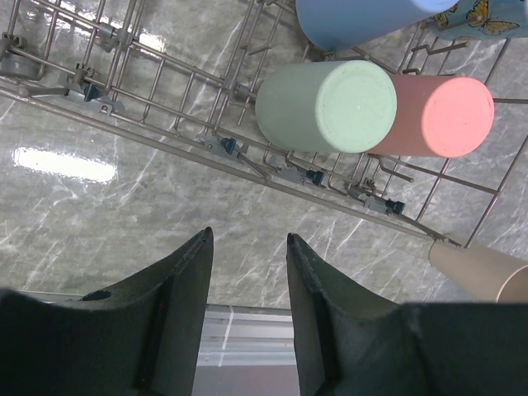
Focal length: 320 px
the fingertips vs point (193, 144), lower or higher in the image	lower
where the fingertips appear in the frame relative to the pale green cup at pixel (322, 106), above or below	below
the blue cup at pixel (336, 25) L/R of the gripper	right
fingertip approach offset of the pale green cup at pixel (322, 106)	9.9 centimetres
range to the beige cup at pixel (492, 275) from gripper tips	42.6 centimetres
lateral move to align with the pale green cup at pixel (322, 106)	4.3 centimetres to the right
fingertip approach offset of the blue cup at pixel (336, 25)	20.7 centimetres
